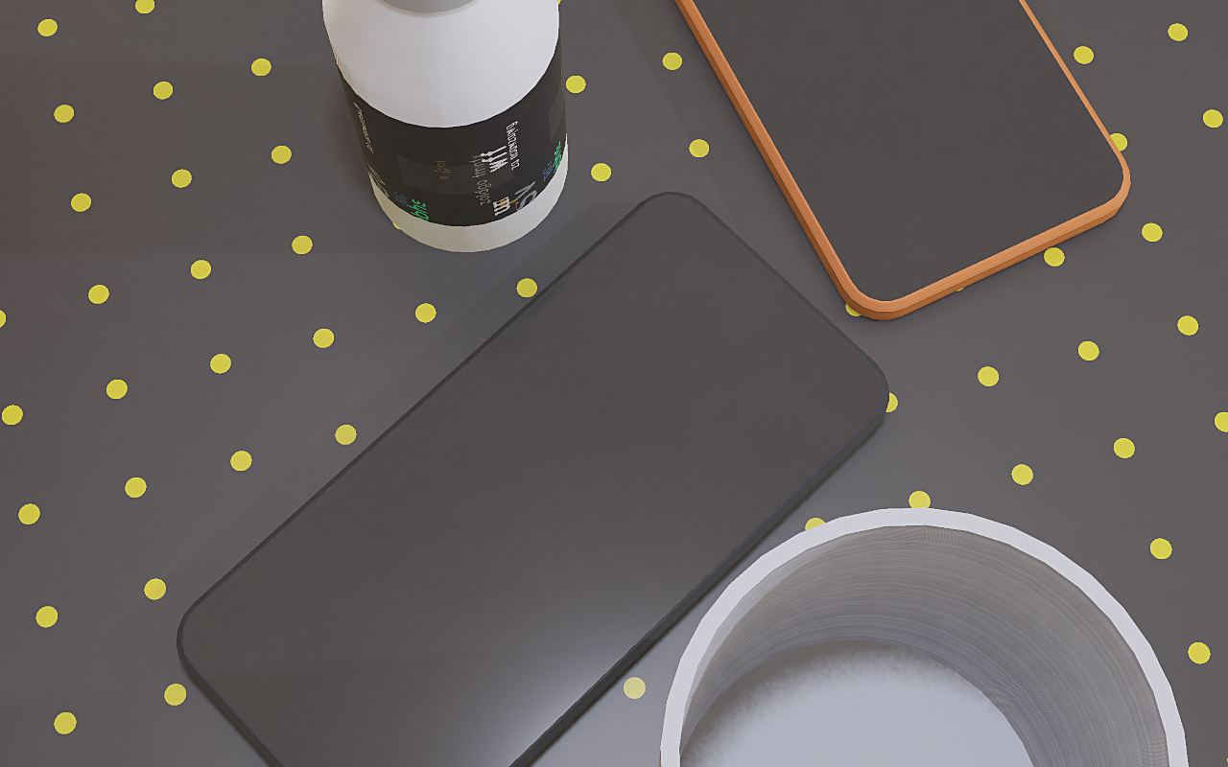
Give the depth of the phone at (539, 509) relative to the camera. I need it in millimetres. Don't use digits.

four hundred twenty-three millimetres

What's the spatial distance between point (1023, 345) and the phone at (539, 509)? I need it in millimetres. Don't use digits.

one hundred sixteen millimetres

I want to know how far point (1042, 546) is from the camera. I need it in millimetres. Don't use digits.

three hundred twenty-six millimetres

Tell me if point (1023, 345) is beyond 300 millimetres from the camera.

yes

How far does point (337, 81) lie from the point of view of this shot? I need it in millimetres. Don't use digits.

four hundred sixty-six millimetres

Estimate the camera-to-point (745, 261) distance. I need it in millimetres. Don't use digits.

four hundred forty-two millimetres

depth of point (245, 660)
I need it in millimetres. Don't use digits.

four hundred thirteen millimetres

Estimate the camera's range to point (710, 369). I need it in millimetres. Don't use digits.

four hundred thirty-three millimetres

